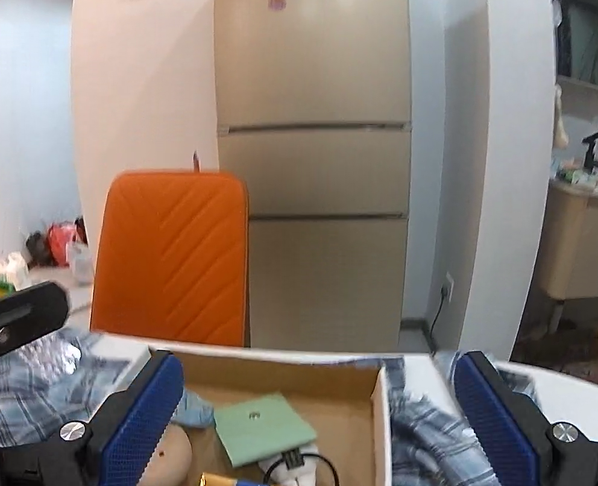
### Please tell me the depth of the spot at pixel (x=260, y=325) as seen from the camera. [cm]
Approx. 114.4 centimetres.

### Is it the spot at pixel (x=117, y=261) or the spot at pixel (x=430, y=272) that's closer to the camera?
The spot at pixel (x=117, y=261).

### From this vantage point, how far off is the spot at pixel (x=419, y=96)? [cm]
Approx. 135.4 centimetres.

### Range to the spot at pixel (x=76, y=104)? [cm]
Approx. 144.5 centimetres.

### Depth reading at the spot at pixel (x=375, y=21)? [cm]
Approx. 81.4 centimetres.

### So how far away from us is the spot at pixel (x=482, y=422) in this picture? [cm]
Approx. 8.2 centimetres.

